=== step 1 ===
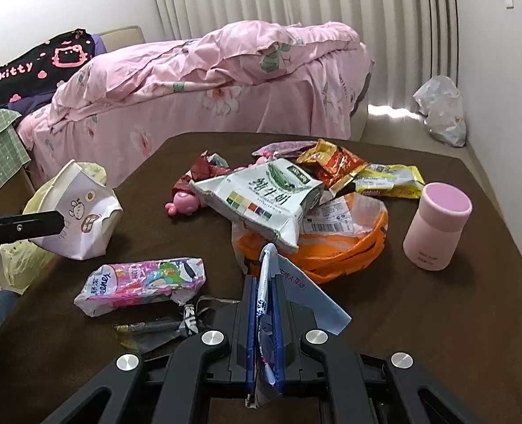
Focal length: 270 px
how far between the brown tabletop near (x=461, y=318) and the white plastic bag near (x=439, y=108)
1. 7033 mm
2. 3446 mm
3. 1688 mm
3

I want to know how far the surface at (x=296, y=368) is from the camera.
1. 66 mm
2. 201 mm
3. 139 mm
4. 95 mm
1

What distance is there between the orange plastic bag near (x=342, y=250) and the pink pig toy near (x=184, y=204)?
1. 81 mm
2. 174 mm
2

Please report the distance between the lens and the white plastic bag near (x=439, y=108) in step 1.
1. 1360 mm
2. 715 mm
1

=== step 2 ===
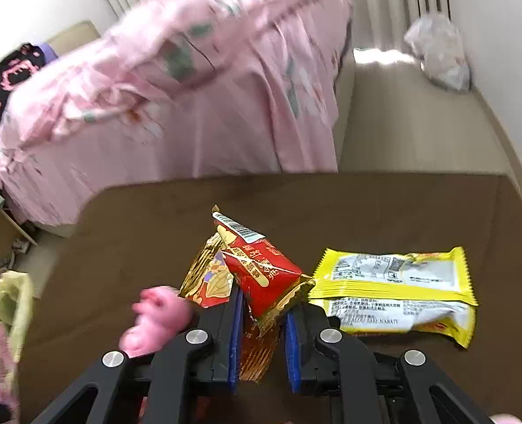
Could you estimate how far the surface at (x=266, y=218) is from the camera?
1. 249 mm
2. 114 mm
1

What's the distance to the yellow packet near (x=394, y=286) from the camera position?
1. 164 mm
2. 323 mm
1

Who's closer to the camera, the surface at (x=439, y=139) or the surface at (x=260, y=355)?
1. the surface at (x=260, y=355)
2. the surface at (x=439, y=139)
1

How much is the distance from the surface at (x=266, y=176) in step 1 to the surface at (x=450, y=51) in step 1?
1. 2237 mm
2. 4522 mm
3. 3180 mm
1

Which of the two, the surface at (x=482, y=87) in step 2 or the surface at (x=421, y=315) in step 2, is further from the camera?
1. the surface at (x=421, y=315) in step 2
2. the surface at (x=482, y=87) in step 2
2

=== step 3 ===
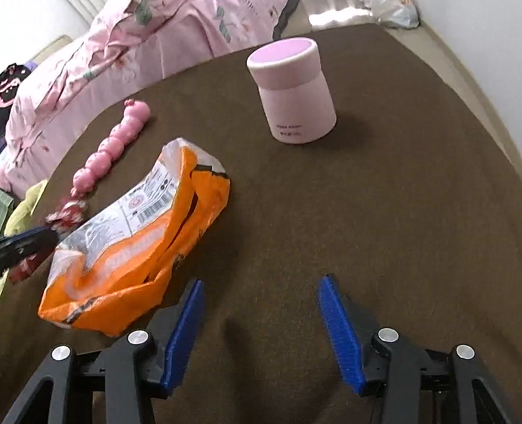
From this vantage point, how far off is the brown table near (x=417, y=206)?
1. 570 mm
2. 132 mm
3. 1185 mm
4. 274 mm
2

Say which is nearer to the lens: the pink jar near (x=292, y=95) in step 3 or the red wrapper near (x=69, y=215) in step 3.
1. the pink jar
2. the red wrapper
1

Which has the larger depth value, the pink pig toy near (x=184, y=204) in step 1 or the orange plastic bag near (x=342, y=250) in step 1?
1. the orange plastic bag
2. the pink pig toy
2

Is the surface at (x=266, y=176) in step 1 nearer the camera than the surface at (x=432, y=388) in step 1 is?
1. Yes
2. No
2

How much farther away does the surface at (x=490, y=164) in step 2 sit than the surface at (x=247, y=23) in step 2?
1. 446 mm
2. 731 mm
1

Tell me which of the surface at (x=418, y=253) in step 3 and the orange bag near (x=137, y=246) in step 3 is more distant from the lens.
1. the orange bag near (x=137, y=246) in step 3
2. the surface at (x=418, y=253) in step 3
1

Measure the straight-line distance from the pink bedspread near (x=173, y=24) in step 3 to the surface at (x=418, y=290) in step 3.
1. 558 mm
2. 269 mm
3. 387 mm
1

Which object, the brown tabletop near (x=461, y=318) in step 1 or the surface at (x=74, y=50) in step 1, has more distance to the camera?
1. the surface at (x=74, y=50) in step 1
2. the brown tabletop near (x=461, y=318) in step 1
1

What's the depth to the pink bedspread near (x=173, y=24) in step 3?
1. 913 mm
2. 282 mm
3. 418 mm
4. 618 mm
3

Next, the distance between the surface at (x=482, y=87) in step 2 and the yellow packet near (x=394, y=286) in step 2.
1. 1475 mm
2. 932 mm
1

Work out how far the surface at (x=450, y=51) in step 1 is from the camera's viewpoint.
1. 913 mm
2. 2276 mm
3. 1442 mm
3

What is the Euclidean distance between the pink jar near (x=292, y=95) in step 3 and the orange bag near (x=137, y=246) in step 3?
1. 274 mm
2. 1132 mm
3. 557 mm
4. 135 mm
4

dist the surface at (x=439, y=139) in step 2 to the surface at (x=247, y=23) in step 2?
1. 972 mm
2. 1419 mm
1

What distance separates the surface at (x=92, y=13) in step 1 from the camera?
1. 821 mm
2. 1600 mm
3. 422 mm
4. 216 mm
2

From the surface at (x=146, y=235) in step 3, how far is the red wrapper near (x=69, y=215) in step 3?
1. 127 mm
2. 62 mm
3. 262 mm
1

